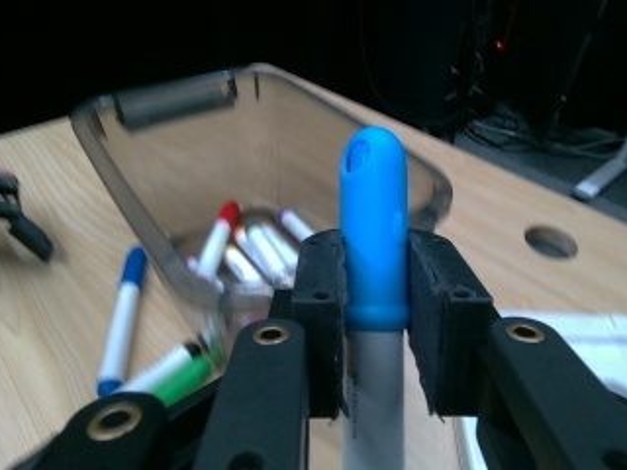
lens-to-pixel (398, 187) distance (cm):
10.5
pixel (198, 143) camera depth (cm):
37.2
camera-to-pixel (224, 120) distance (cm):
37.4
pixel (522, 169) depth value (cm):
168.8
